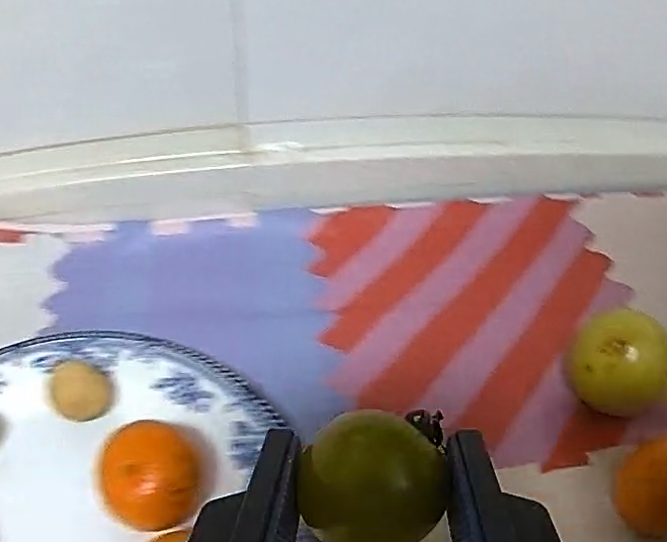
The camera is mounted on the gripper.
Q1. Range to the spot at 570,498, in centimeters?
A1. Approx. 23.2 centimeters.

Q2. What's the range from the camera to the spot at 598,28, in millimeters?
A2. Approx. 338 millimeters.

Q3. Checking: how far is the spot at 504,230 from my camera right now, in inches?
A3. Approx. 14.6 inches.

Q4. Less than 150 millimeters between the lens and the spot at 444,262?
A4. No.

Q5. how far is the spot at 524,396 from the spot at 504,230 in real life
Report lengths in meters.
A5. Approx. 0.129 meters.

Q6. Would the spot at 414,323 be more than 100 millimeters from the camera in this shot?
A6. Yes.

